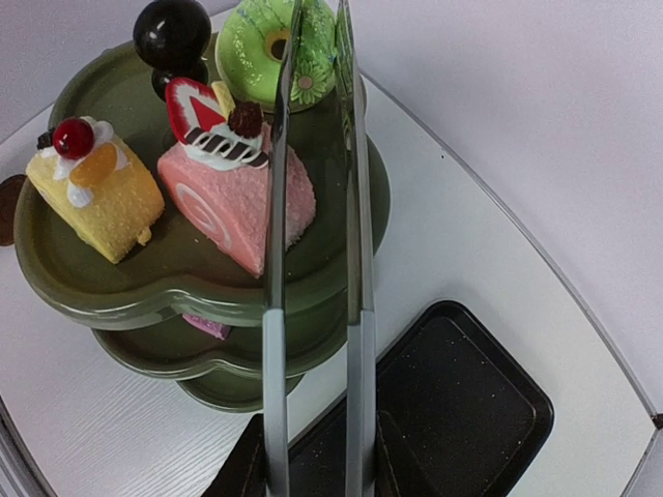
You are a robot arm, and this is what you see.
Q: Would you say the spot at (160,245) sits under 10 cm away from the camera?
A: no
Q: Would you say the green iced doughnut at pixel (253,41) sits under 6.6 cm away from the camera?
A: no
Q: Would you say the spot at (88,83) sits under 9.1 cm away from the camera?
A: no
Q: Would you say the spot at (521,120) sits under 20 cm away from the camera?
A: no
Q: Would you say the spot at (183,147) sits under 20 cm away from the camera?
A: yes
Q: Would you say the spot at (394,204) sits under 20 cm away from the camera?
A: no
